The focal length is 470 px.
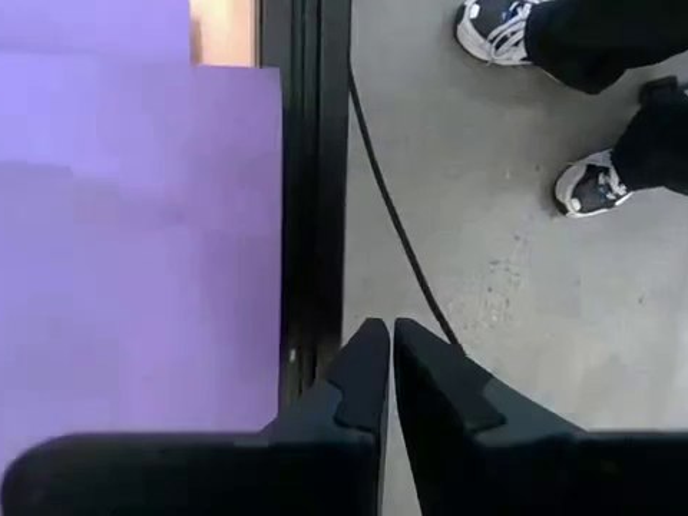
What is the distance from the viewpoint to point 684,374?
0.934 metres

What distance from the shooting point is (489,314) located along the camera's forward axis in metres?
0.816

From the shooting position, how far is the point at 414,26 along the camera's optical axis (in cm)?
69.3

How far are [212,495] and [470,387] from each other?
4.5 cm

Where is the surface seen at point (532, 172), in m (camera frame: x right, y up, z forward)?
(0.318, 0.144, 0.777)

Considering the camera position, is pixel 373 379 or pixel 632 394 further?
pixel 632 394

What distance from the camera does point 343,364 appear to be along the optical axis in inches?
3.09

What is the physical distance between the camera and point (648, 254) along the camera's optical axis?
33.73 inches

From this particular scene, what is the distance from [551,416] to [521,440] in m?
0.012

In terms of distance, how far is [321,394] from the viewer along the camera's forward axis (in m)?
0.068

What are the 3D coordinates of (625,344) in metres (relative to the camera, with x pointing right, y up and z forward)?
(0.549, -0.169, 0.887)

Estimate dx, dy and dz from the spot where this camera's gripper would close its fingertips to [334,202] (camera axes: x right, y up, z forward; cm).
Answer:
(-1.4, 3.3, 0.1)

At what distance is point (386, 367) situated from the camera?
0.078 meters

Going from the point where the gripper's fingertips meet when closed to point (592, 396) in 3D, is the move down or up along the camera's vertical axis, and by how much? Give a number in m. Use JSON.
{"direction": "down", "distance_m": 0.252}

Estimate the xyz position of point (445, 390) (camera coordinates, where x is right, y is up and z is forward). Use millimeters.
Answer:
(15, -20, 69)

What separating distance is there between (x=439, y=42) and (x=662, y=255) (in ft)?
1.921

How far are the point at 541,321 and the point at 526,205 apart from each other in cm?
21.8

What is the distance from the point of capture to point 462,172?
0.755 m

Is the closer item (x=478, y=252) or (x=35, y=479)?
(x=35, y=479)

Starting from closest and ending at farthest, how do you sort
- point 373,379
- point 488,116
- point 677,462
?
point 677,462, point 373,379, point 488,116

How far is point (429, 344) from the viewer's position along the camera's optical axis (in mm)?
88

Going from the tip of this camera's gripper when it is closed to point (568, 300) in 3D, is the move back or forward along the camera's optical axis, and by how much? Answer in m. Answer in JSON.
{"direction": "forward", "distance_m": 0.732}

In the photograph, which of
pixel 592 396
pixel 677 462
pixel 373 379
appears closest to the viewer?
pixel 677 462

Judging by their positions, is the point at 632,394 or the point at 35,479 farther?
the point at 632,394

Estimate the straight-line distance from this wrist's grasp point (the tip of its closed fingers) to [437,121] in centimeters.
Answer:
67.7

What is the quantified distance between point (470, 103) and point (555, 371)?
20.44 inches

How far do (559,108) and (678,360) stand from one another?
58.4 centimetres
